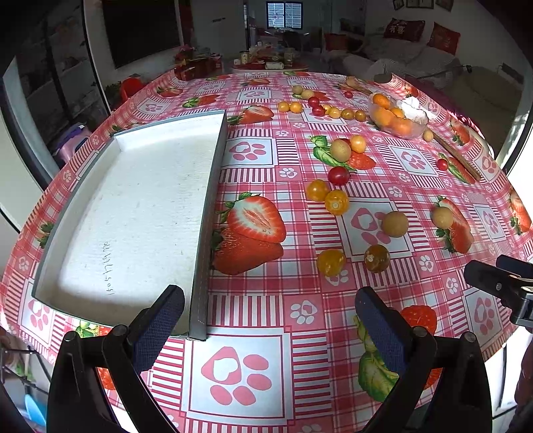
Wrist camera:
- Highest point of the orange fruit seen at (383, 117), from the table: 4 cm.
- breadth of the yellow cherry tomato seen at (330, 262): 2 cm.
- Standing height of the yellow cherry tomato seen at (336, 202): 2 cm.
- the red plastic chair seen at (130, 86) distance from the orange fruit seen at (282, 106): 208 cm.
